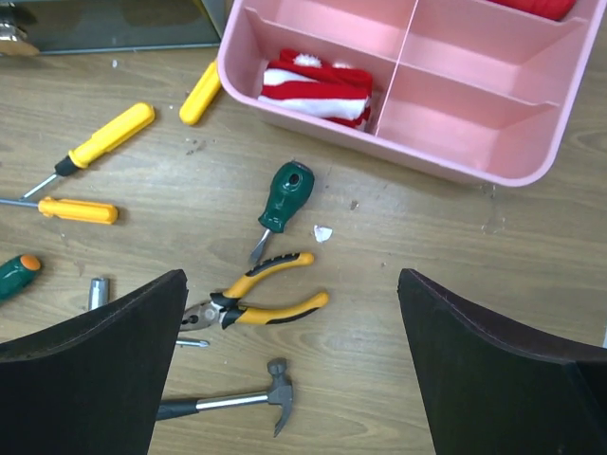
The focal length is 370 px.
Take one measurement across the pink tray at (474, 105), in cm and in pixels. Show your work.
True size ≈ 23.5 cm
Opposite edges: (228, 93), (577, 93)
Size in pixels = 577 - 228 = 349 px
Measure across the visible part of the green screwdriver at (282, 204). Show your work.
True size ≈ 9.9 cm
Opposite edges: (253, 263), (302, 164)
Size in pixels = √((302 - 253)² + (263 - 164)²) = 110 px
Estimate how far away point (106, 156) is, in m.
0.336
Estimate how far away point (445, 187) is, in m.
0.331
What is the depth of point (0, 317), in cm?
34.2
